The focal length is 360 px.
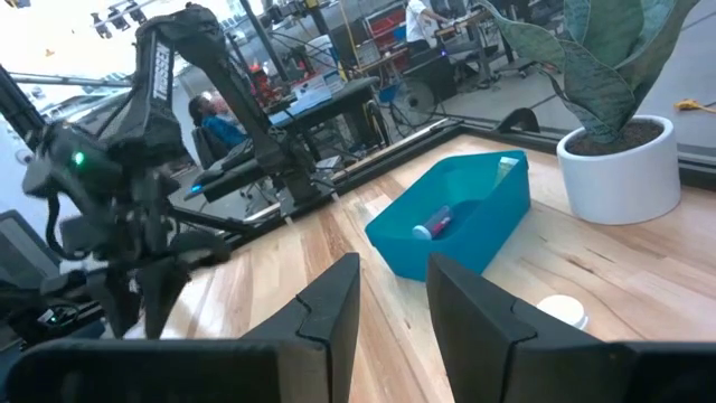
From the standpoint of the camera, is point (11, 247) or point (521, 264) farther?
point (11, 247)

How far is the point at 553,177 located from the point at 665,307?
0.243 m

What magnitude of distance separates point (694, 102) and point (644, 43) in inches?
111.69

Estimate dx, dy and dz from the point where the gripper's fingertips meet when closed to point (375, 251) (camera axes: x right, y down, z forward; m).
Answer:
(0.012, 0.048, 0.393)

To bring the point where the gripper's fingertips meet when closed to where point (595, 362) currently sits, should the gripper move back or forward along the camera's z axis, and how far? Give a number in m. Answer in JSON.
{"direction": "back", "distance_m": 0.069}

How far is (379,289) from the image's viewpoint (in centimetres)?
41.9

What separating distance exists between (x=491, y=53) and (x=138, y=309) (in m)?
3.921

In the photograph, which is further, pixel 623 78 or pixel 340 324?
pixel 623 78

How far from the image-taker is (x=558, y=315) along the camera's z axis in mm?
220

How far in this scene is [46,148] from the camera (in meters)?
0.363

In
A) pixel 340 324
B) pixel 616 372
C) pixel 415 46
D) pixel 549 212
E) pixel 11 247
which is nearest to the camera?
pixel 616 372

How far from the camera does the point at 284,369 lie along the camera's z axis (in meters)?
0.037

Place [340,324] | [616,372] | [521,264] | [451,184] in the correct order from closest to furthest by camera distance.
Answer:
[616,372] < [340,324] < [521,264] < [451,184]

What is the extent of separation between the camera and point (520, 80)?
3.681m

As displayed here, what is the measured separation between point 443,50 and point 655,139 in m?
3.510

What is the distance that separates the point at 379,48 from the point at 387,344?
10.856 ft

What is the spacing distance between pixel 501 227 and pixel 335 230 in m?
0.311

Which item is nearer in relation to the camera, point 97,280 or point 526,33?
point 526,33

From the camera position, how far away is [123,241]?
369mm

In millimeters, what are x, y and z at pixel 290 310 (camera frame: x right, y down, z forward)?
(-13, 20, 69)

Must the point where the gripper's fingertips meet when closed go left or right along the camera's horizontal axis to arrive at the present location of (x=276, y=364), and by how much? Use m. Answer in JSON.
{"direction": "left", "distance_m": 0.019}

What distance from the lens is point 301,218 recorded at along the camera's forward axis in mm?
753

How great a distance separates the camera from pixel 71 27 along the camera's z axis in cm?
332.2

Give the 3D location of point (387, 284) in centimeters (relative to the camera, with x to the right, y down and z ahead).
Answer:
(3.3, 9.4, 42.1)

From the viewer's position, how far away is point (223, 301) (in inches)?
22.50

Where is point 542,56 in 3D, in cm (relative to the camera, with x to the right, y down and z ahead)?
(16.0, -12.9, 31.6)

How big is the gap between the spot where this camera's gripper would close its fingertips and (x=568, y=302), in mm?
172
